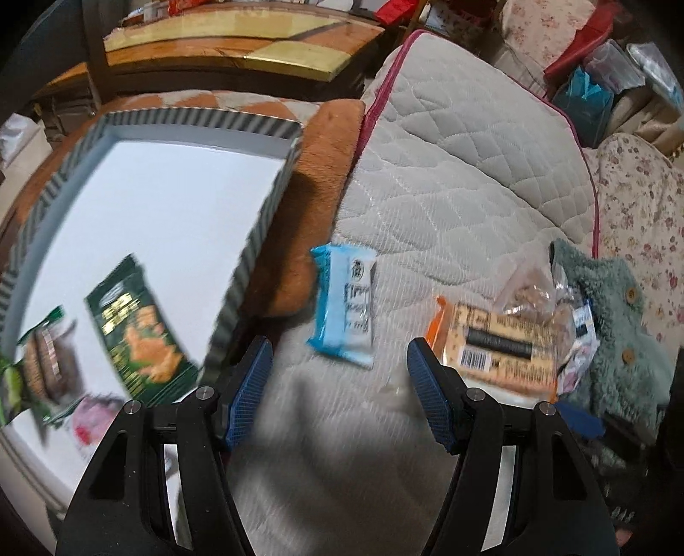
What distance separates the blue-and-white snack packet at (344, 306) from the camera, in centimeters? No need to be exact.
16 centimeters

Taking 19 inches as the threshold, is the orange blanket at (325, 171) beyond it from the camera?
No

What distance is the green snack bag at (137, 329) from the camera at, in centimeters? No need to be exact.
12 centimeters

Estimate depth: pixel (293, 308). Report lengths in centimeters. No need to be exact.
16 centimeters

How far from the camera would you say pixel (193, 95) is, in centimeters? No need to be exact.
23 centimeters

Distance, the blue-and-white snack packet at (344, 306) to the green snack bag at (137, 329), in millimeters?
130 millimeters

